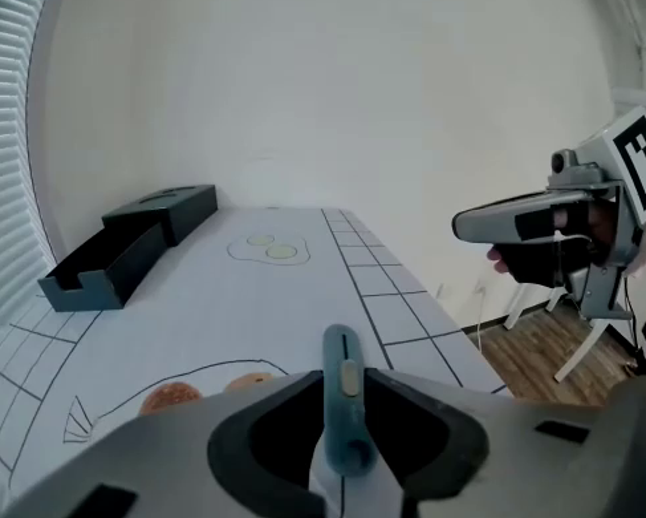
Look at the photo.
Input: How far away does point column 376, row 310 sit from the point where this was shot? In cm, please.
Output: Approx. 19.8 cm
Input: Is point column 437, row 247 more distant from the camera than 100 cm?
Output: No
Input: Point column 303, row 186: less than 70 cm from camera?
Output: Yes
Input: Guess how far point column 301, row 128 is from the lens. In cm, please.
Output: Approx. 45.5 cm
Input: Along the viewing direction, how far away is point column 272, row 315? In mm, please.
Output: Approx. 186 mm
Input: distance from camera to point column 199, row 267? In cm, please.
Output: Approx. 25.1 cm
